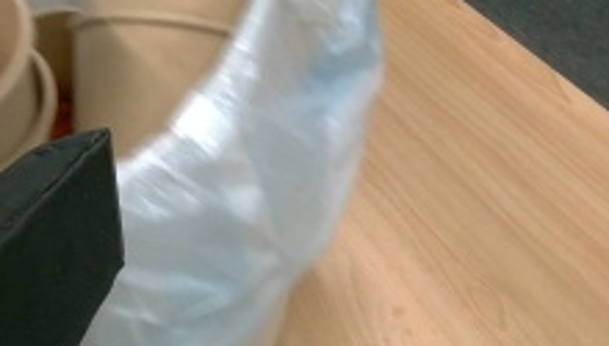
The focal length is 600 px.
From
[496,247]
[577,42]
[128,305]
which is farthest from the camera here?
[577,42]

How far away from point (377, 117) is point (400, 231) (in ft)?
0.331

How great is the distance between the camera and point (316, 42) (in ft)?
0.690

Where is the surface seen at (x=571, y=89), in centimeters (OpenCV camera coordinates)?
(21.5, -6.7, 47.0)

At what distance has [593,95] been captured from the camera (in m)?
1.246

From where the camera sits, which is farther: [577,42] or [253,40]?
[577,42]

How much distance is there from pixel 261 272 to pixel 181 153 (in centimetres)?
4.3

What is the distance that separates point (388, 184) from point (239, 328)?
0.269 metres

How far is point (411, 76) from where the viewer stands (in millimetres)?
488

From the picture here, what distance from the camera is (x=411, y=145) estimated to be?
447 millimetres

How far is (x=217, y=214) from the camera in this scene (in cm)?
15.4

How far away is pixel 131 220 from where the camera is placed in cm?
14.6

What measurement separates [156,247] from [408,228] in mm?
279

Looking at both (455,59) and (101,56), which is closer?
(101,56)

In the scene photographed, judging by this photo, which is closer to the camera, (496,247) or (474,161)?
(496,247)

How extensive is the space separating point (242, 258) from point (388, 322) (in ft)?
0.749

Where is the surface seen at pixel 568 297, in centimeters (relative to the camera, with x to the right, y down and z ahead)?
(16.3, 7.6, 37.2)

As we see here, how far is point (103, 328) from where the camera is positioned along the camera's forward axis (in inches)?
6.25

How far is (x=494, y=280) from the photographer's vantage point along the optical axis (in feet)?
1.252

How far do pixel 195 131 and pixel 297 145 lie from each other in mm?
47

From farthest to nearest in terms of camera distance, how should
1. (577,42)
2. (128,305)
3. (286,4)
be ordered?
(577,42), (286,4), (128,305)

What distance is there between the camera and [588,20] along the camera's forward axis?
1380mm

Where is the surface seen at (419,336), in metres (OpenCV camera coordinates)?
(0.069, 0.096, 0.365)
